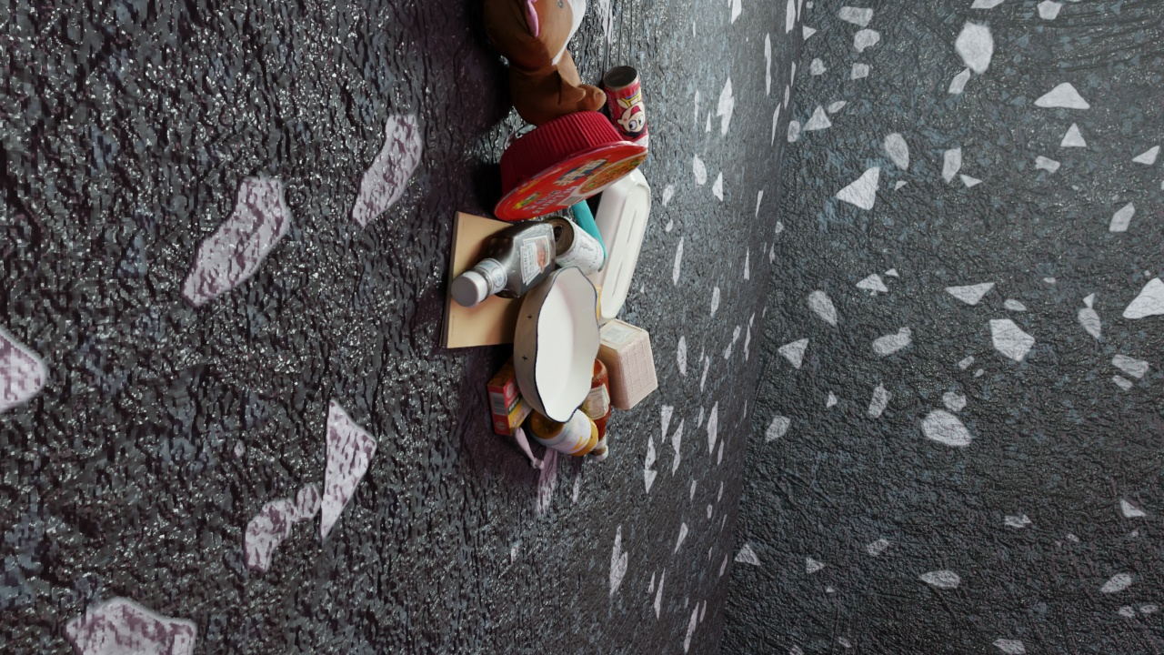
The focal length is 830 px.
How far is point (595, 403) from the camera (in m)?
1.31
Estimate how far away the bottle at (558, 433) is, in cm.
123.0
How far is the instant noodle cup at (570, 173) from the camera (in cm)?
97.4
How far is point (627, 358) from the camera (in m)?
1.31
